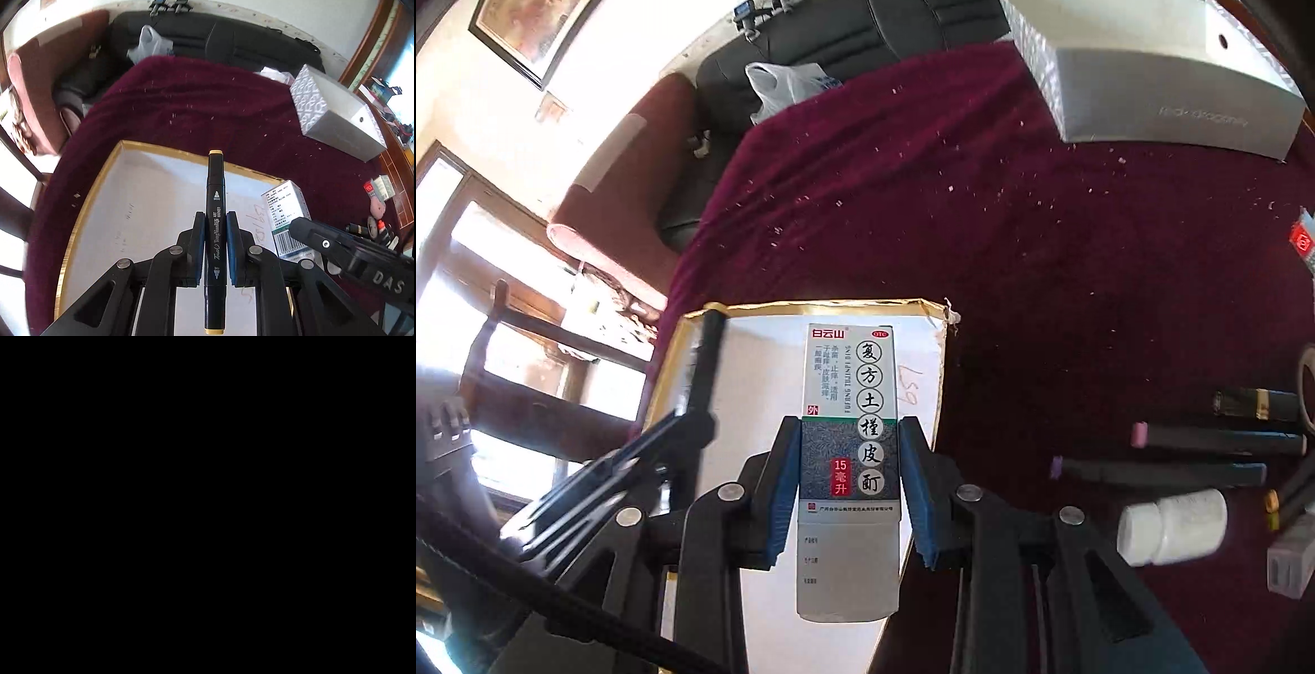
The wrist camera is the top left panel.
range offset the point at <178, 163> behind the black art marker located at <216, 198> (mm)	105
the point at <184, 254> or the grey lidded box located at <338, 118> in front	point at <184, 254>
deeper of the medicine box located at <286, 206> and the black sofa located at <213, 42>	black sofa
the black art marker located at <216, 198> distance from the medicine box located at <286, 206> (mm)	96
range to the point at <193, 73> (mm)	381
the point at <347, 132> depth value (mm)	280
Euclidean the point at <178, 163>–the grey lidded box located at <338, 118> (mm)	315
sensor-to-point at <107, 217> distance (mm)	165
